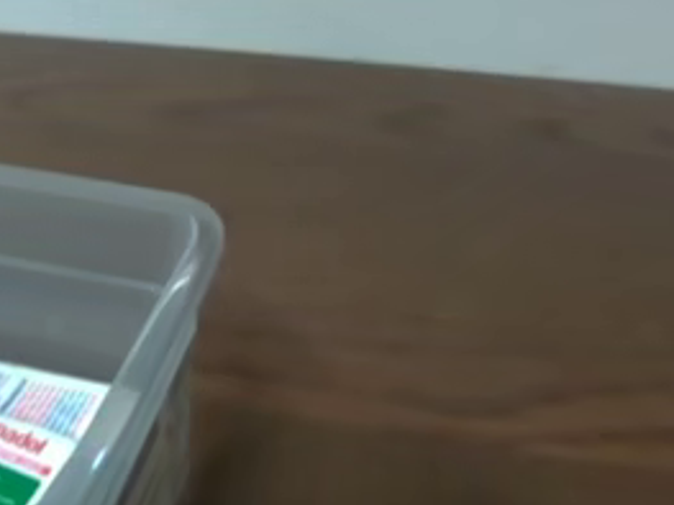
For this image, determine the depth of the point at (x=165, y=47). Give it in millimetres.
Around 588 mm.
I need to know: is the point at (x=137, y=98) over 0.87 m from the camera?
No
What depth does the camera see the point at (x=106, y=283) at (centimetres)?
About 25.8 cm.
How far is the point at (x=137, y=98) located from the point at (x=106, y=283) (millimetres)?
It comes to 286 mm.
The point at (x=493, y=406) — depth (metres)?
It's 0.321 m away.
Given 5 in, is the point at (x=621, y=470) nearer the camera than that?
No
